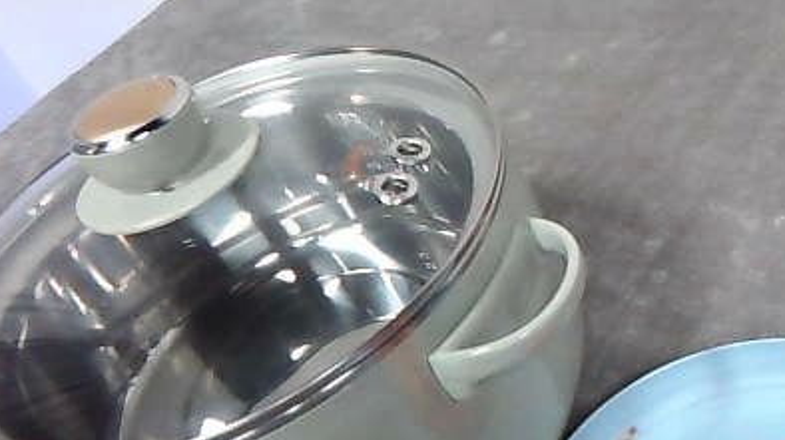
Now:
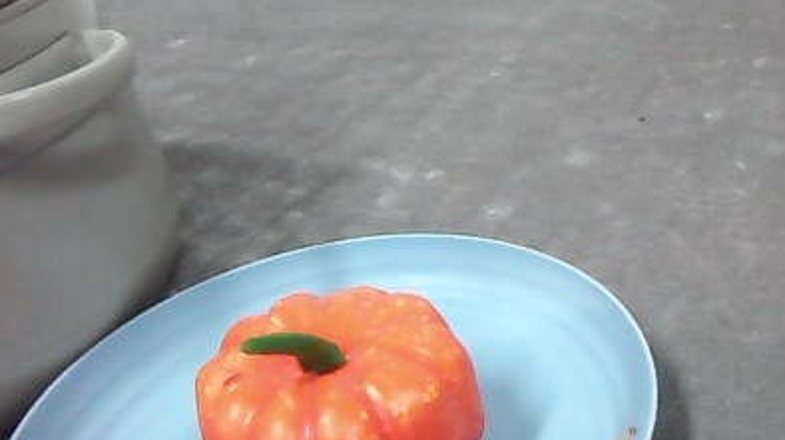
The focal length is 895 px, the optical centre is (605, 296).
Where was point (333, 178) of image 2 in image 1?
[684, 225]
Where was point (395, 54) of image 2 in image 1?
[709, 46]
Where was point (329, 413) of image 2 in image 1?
out of view
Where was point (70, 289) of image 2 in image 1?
[533, 429]
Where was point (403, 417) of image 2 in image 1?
out of view
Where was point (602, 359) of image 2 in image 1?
out of view
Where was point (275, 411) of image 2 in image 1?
out of view
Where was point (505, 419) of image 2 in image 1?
out of view
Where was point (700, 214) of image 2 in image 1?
out of view
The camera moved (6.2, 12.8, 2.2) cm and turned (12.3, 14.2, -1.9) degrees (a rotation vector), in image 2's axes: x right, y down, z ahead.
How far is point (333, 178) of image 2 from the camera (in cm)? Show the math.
In image 1: (684, 225)
Lens distortion: small
Without the rotation = (684, 225) rotated by (-12.3, -14.2, 1.9) degrees = (459, 418)
Shift in y = 418 − 178 = 240 px
Pixels from centre = 418 − 296 = 122 px
Depth = (focal length × move down − pixels from centre × move ahead) / shift = (895 × 12.8 − 122 × 2.2) / 240 = (11456 − 268.4) / 240 = 11187.6 / 240 = 46.6 cm
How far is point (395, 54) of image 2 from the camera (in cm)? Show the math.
In image 1: (709, 46)
Lens distortion: small
Without the rotation = (709, 46) rotated by (-12.3, -14.2, 1.9) degrees = (490, 245)
Shift in y = 245 − 54 = 191 px
Pixels from centre = 245 − 296 = -51 px
Depth = (focal length × move down − pixels from centre × move ahead) / shift = (895 × 12.8 − (-51) × 2.2) / 191 = (11456 − (-112.2)) / 191 = 11568.2 / 191 = 60.6 cm
